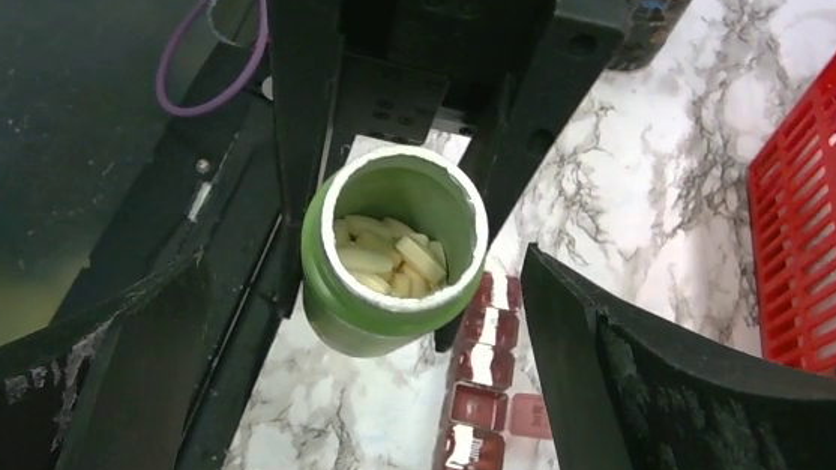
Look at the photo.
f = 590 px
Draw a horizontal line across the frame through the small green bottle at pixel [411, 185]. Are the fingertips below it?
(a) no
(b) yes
(b) yes
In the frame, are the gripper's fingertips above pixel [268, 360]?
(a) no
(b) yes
(b) yes
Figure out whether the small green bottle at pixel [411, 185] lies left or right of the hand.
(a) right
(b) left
(a) right
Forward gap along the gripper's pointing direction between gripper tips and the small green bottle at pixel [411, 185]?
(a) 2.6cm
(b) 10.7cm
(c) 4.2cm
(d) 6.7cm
(a) 2.6cm
